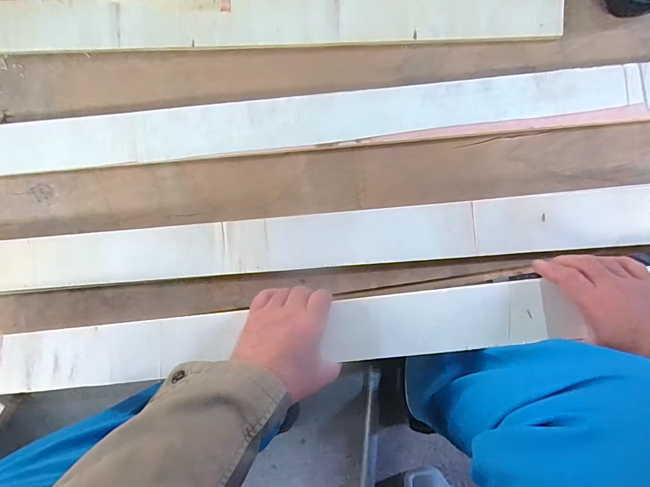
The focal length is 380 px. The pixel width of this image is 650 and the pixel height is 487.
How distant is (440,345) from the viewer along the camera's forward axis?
438mm

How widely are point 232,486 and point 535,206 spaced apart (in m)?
0.449

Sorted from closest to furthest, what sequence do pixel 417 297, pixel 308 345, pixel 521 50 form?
pixel 308 345
pixel 417 297
pixel 521 50

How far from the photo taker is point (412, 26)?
50.2 cm

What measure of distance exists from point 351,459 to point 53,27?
85.1cm

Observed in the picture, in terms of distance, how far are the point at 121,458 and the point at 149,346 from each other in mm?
188

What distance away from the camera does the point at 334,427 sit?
0.711 metres

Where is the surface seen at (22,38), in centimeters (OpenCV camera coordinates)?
(-44.4, -30.0, 55.2)

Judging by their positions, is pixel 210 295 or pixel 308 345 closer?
pixel 308 345

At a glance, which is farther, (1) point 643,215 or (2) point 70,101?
(2) point 70,101

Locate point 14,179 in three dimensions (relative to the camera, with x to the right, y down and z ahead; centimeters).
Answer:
(-46.0, -9.4, 55.9)

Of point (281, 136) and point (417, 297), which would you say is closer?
point (417, 297)

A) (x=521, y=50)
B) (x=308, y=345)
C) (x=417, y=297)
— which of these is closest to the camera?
(x=308, y=345)

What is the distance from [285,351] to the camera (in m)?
0.375

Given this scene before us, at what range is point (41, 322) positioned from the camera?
1.814ft

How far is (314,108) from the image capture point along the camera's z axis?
50.2 cm

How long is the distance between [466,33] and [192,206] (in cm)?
43.7

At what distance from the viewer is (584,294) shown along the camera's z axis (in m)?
0.387

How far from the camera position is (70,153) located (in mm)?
548

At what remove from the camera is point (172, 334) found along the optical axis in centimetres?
45.4

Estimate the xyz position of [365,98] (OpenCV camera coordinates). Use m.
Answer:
(0.052, -0.187, 0.492)

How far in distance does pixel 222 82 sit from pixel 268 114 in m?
0.095

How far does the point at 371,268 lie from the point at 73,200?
17.32 inches
